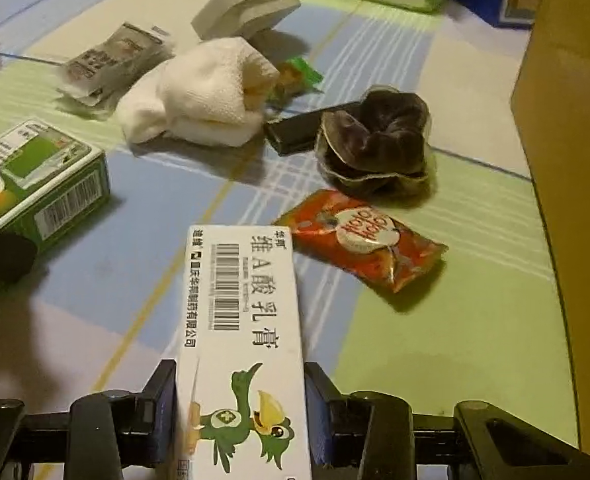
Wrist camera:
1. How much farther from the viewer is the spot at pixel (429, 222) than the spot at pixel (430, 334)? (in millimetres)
Around 45mm deeper.
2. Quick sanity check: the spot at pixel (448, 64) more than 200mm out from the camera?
yes
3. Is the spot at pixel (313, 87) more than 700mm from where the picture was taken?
no
